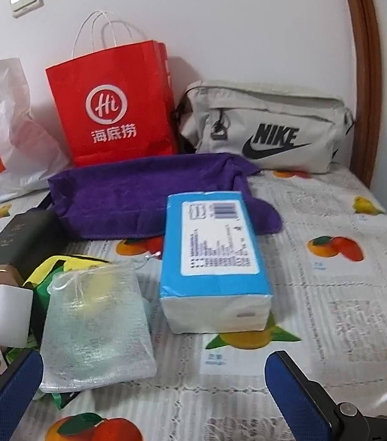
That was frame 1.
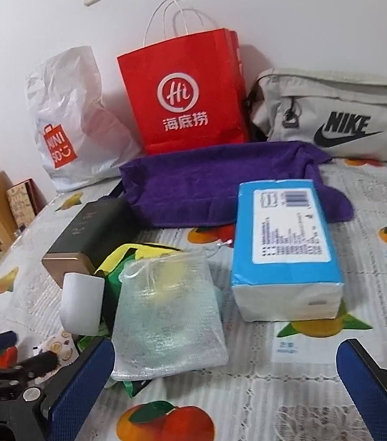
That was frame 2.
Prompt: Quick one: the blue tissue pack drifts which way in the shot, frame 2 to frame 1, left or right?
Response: left

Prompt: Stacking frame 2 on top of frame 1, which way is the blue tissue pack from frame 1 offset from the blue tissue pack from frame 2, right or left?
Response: left

